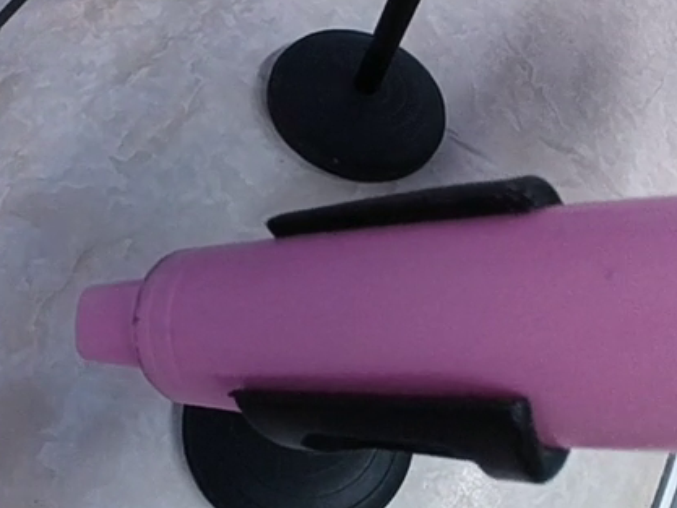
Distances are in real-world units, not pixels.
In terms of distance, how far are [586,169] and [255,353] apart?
0.36 m

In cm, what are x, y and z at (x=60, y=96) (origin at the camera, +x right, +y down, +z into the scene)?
(-16.6, -9.7, 31.0)

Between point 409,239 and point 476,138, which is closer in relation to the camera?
point 409,239

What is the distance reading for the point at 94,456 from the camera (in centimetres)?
23.8

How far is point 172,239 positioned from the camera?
0.29 metres

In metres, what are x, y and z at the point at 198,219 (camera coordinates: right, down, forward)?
(-0.075, -0.019, 0.301)

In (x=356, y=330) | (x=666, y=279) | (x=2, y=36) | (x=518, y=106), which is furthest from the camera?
(x=518, y=106)

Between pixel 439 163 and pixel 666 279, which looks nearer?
pixel 666 279

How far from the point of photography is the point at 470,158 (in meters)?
0.37

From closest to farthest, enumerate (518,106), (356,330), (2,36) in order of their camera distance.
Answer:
(356,330), (2,36), (518,106)

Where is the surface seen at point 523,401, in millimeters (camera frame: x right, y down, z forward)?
(28, 22, 82)

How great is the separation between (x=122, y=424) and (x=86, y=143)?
0.16 metres

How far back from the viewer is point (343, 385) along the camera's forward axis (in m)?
0.10

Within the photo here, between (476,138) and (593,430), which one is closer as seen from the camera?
(593,430)

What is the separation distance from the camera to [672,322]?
0.07 metres

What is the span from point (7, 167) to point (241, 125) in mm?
139

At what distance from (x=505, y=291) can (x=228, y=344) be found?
0.191ft

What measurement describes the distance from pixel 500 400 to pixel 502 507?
0.768ft

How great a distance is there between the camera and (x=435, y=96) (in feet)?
1.18

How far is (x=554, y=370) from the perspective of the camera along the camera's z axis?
0.08m

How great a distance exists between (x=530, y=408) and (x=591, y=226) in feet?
0.10

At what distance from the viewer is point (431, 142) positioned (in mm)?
347

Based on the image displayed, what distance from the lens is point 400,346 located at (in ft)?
0.31
